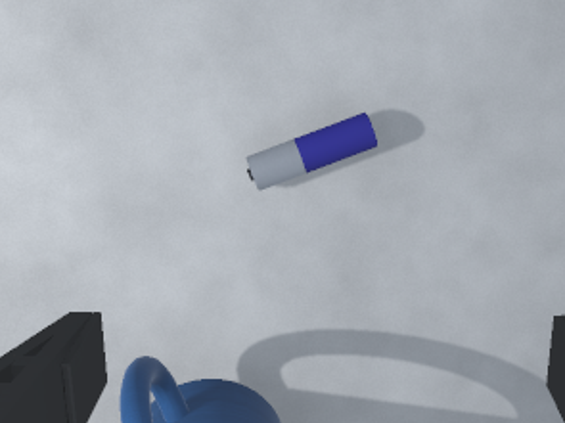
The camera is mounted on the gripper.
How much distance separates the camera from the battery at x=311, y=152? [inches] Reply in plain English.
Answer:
It's roughly 12.8 in from the lens.
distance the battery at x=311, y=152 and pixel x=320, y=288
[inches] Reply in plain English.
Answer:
Just about 2.4 in.
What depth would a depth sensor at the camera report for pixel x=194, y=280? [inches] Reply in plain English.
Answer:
Maybe 13.7 in.
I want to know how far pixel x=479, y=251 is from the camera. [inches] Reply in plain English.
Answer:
14.0 in.
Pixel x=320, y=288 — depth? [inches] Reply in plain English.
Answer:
I'd estimate 14.0 in.
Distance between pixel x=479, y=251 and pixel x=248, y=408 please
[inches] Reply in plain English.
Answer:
Estimated: 4.6 in.
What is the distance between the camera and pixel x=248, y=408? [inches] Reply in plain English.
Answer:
13.5 in from the camera.
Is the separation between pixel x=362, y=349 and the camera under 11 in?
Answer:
No
